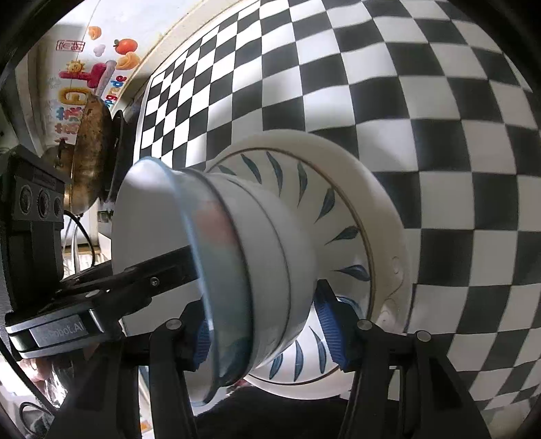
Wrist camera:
Input: Which sits further from the lens, pixel (364, 109) or pixel (253, 56)? Answer in a sentence.
Output: Pixel (253, 56) is the farther one.
Input: how far between pixel (369, 110) and pixel (431, 195)
Tell me briefly.
Output: Close to 7.1 cm.
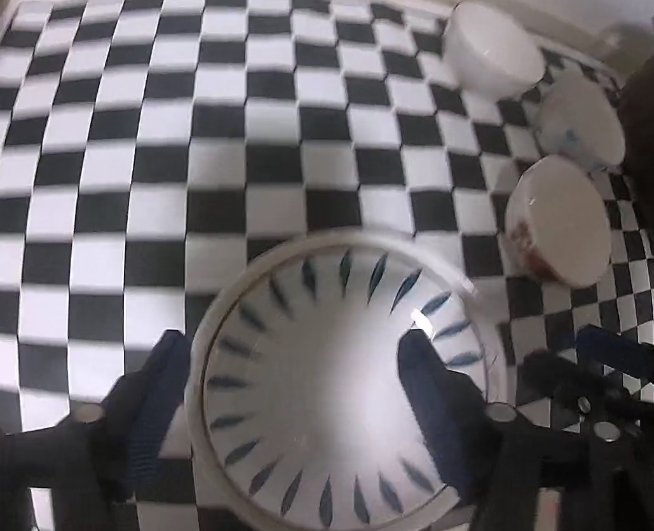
Input: Which sits further from the lens, pixel (3, 328) or pixel (210, 82)? Answer in a sentence.
Output: Pixel (210, 82) is the farther one.
Input: how far between pixel (275, 75) and pixel (210, 82)
Tell me briefly.
Output: Close to 5.5 cm.
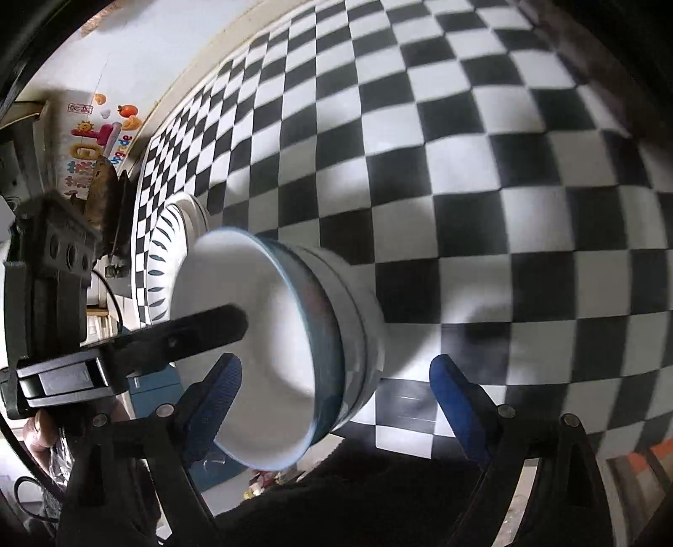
Input: Which sits further from the lens, pixel (259, 313) or pixel (175, 245)? Answer in a sentence.
Output: Pixel (175, 245) is the farther one.
Input: how far between pixel (492, 439) and pixel (344, 177)
Tell me briefly.
Output: Close to 17.1 cm.
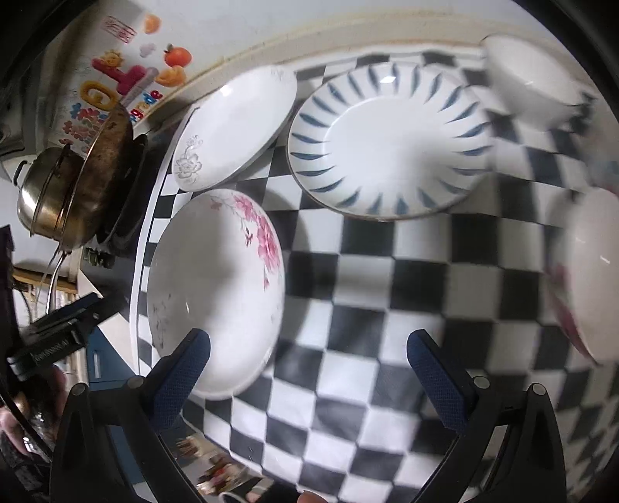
Input: Which sits further from the lens, pixel (169, 304) or pixel (370, 346)? Answer in a sentence.
Output: Pixel (169, 304) is the farther one.
Input: how far between pixel (400, 340) and pixel (455, 98)
Tell me briefly.
Output: Close to 20.5 cm.
